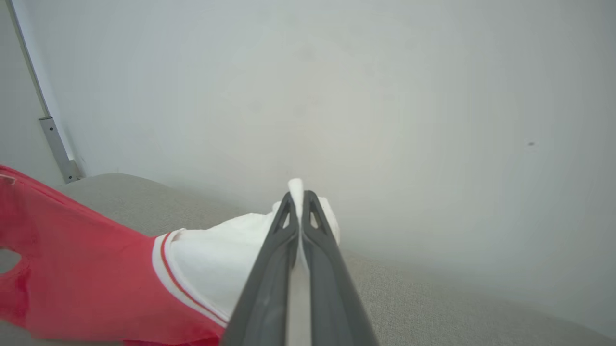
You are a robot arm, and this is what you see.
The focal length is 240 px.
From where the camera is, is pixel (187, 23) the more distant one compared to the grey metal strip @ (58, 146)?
No.
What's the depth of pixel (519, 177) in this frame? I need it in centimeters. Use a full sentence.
Along the camera's viewing axis, pixel (519, 177) is 36.6 cm out.
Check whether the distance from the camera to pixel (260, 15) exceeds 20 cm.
Yes.
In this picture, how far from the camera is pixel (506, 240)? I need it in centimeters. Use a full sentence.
Along the camera's viewing axis, pixel (506, 240) is 40.6 cm out.
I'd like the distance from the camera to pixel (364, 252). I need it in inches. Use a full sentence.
Measured from the camera, pixel (364, 252) is 21.6 in away.
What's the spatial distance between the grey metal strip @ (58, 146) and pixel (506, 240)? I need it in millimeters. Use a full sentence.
The 3D distance between the grey metal strip @ (58, 146) and pixel (506, 240) comes to 1490 mm.
